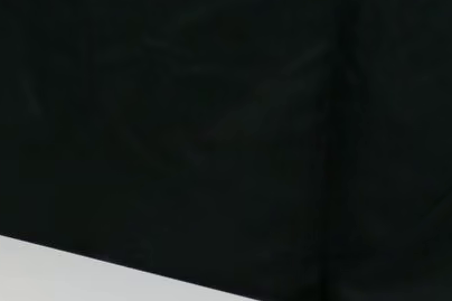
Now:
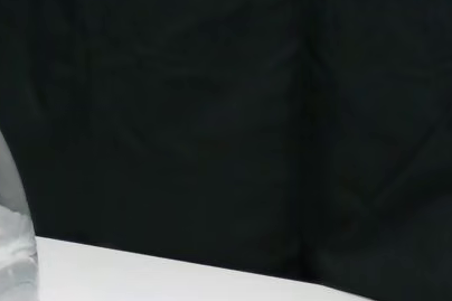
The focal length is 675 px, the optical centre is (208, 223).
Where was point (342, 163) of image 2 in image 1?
[374, 185]
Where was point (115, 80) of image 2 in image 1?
[120, 74]
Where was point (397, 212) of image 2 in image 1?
[435, 245]
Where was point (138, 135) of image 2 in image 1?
[142, 139]
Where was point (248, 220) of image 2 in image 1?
[262, 242]
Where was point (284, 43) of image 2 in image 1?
[314, 41]
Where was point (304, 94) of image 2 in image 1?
[334, 102]
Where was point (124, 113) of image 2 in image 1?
[128, 113]
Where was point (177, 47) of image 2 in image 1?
[190, 40]
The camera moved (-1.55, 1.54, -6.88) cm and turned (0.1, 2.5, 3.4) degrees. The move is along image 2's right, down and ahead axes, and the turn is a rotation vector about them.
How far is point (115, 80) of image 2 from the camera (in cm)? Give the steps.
In image 1: (120, 74)
Lens distortion: small
Corrected for the turn = (120, 74) rotated by (-0.1, -2.5, -3.4) degrees = (81, 81)
Parallax in x = 81 − 115 = -34 px
Pixels from centre = 81 − 208 = -127 px
Depth = (focal length × move right − pixels from centre × move ahead) ÷ parallax = (675 × (-1.55) − (-127) × (-6.88)) ÷ (-34) = (-1046.25 − 873.76) ÷ (-34) = -1920.01 ÷ (-34) = 56.5 cm
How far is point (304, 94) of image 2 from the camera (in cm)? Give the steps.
In image 1: (334, 102)
Lens distortion: small
Corrected for the turn = (334, 102) rotated by (-0.1, -2.5, -3.4) degrees = (296, 98)
Parallax in x = 296 − 304 = -8 px, too small to triangulate
Depth ≈ 52.4 cm
